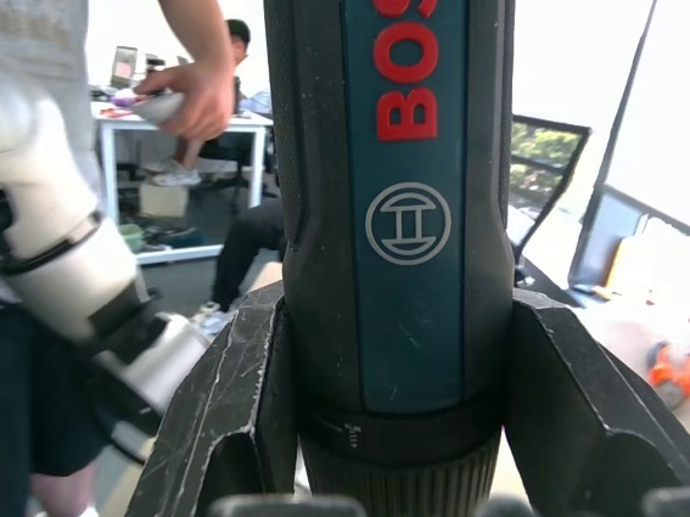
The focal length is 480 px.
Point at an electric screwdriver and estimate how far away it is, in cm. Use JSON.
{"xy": [391, 78], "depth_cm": 6.1}
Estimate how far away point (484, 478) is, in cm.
8.7
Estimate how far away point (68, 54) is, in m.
0.53
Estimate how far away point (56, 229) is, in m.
0.25
